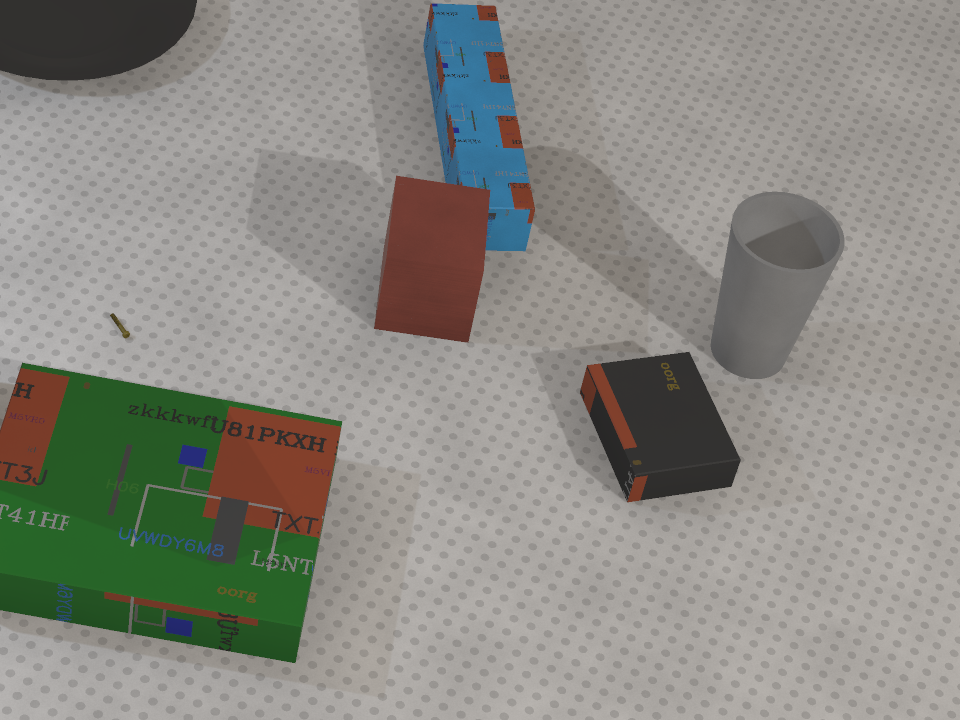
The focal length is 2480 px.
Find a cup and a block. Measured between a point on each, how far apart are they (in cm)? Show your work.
Cup: at (767, 291), depth: about 151.5 cm
Block: at (432, 259), depth: about 152.1 cm
Gap in the image plane: about 20.6 cm
Depth gap = 152.1 - 151.5 = 0.6 cm
Total distance = sqrt(gap in the image plane^2 + depth gap^2) = sqrt(20.6^2 + 0.6^2) = 20.6 cm
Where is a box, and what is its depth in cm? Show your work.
Location: (659, 426)
Edge pixels: (631, 359), (688, 492)
Size in pixels = sqrt((688 - 631)^2 + (492 - 359)^2) = 145 px
True size: about 9.4 cm
Depth = focal length * true size / size in pixels = 2480 * 9.4 / 145 = 160.8 cm
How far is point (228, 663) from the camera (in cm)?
137.5
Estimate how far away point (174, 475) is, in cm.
141.3
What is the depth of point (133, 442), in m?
1.425
